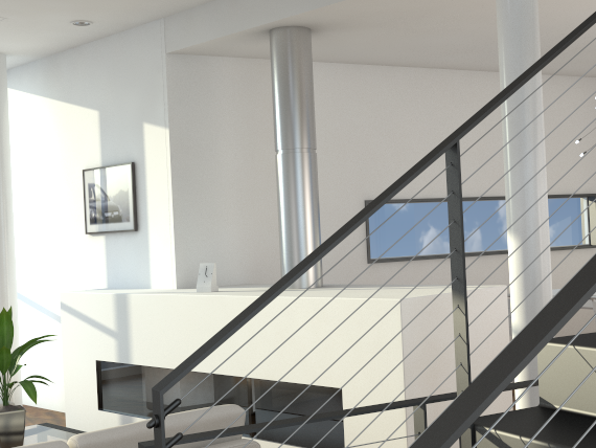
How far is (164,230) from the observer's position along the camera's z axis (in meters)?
5.45

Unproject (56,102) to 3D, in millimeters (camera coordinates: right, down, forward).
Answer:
(-1605, -814, 6327)

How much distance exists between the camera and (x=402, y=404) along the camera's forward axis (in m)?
2.19

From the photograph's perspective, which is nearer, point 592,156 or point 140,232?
point 140,232

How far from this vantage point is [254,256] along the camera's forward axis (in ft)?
18.4

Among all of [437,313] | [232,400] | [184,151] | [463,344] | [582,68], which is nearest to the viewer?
[463,344]

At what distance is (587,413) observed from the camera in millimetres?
2139

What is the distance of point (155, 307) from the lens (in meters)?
4.99

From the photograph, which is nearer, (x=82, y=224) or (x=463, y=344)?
(x=463, y=344)

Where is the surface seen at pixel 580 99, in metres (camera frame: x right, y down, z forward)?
(2.11, -0.93, 6.81)

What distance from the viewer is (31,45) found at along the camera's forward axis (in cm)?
603

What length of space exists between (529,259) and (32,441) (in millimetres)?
2315

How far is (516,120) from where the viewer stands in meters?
3.17

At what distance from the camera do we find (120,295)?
5238 millimetres

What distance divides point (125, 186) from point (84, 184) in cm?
49

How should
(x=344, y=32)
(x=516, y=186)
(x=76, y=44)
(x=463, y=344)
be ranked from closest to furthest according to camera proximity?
(x=463, y=344) → (x=516, y=186) → (x=344, y=32) → (x=76, y=44)

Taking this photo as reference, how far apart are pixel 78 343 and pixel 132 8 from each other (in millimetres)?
1972

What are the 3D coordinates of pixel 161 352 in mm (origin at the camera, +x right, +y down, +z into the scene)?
(-718, 678, 4962)

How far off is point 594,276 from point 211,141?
14.6ft

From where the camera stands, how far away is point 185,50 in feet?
17.5

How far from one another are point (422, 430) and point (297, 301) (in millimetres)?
1977

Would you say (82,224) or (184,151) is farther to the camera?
(82,224)

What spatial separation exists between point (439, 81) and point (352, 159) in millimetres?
885
